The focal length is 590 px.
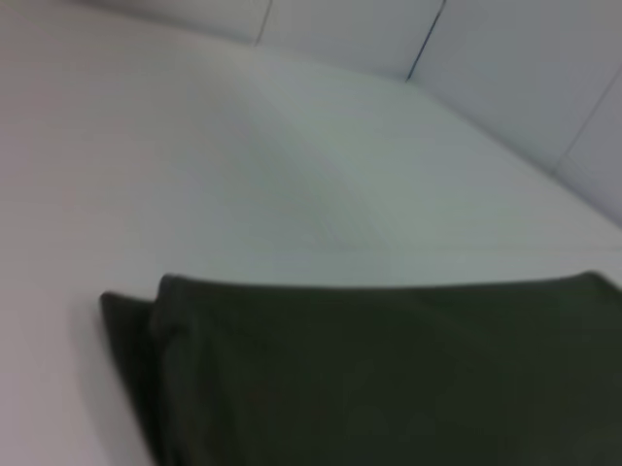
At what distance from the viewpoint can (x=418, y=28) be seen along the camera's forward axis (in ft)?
3.85

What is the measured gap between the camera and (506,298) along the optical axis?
547mm

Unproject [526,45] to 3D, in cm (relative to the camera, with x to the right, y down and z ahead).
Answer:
(38.7, -33.5, 104.2)

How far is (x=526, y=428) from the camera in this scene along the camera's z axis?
394mm

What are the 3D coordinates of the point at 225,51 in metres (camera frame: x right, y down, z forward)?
(-0.119, -0.282, 0.906)

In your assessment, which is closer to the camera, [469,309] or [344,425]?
[344,425]

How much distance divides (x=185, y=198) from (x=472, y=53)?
82.5 centimetres

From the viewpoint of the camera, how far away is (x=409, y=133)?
91.2 cm

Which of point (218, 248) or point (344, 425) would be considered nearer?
point (344, 425)

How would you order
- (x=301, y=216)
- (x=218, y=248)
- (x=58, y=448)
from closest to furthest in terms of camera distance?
(x=58, y=448), (x=218, y=248), (x=301, y=216)

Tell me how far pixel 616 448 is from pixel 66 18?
0.76 metres

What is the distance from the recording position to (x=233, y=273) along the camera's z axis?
1.386 feet

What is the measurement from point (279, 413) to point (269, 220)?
21.6cm

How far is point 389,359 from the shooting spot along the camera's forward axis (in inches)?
15.88

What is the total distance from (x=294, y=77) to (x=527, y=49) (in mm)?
424

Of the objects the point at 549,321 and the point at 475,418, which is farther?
the point at 549,321

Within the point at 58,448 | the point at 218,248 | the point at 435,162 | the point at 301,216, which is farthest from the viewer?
the point at 435,162

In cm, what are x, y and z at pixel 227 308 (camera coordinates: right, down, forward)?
(-5.0, 4.6, 38.4)

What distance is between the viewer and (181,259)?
1.355ft

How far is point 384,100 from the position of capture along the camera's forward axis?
3.360 ft

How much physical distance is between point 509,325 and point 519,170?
1.740ft

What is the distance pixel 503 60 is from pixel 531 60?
0.178 ft

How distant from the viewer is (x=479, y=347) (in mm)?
460
